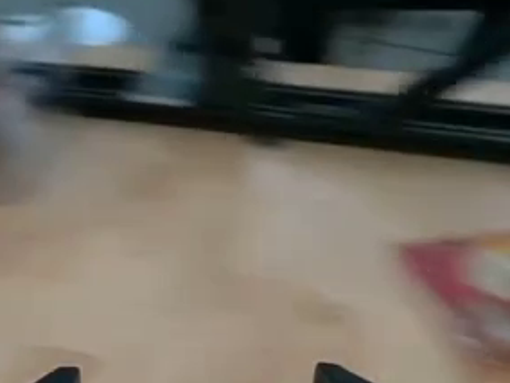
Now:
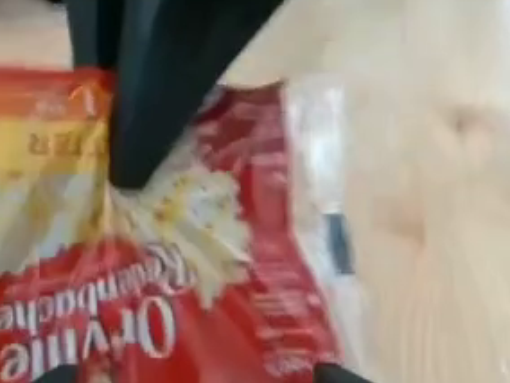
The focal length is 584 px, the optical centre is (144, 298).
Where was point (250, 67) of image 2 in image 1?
[166, 254]
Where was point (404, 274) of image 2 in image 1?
out of view
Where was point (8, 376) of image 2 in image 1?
out of view
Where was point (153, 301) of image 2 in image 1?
out of view
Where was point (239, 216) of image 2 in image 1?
out of view
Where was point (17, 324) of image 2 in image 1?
out of view
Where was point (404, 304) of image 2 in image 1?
out of view
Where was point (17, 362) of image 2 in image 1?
out of view
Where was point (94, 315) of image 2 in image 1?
out of view
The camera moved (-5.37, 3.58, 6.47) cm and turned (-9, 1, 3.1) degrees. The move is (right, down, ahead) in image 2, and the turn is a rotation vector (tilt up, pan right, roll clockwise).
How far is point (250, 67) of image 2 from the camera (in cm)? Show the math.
Match in image 1: (166, 254)
Lens distortion: small
Corrected for the turn = (166, 254) rotated by (9, -1, -3.1) degrees = (151, 159)
Parallax in x = 151 - 250 = -99 px
Pixels from centre = 151 - 144 = 7 px
Depth = (focal length * move right - pixels from centre * move ahead) / parallax = (584 * (-5.37) - 7 * 6.47) / (-99) = (-3136.08 - 45.29) / (-99) = -3181.37 / (-99) = 32.1 cm
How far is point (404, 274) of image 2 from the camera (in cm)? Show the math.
Match in image 1: out of view, so can't triangulate
Estimated depth ~ 22.2 cm
